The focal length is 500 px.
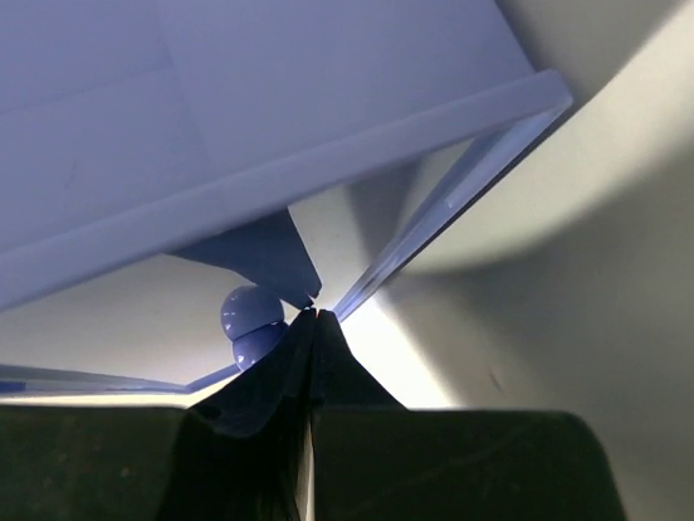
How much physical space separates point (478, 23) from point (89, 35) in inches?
2.45

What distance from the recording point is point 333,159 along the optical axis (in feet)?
0.24

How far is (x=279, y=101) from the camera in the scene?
0.255ft

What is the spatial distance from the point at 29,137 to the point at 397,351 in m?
0.13

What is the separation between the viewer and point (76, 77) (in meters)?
0.08

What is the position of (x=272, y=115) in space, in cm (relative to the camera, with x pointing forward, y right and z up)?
(7.7, -1.2, 2.3)

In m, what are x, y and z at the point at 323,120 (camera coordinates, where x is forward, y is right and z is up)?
(0.077, -0.004, 0.022)

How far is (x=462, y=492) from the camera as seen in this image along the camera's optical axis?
31mm

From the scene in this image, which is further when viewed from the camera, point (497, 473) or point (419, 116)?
point (419, 116)

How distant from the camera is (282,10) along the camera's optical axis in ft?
0.26

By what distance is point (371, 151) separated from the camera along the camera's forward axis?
7.5cm

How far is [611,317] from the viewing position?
7.2 centimetres

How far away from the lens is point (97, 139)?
7.5cm

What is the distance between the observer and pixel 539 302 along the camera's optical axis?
8.7cm

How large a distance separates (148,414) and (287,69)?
0.202ft

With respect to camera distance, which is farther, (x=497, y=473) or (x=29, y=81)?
(x=29, y=81)

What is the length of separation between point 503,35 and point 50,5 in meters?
0.07

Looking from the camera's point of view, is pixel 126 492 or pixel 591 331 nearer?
pixel 126 492

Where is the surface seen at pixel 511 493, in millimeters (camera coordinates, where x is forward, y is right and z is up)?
(31, 10, -15)

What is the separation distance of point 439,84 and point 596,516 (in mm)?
66

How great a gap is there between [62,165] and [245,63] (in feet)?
0.11
